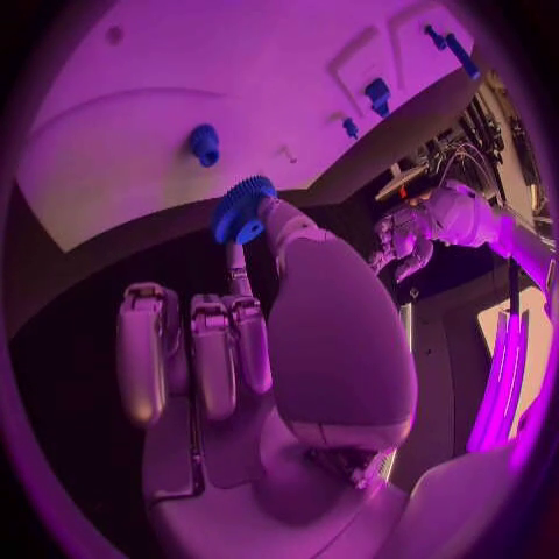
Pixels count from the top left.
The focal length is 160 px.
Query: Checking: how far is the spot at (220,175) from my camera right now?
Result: 0.147 metres.
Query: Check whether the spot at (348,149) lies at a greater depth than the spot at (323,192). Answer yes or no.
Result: No.
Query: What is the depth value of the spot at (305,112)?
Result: 0.119 metres.
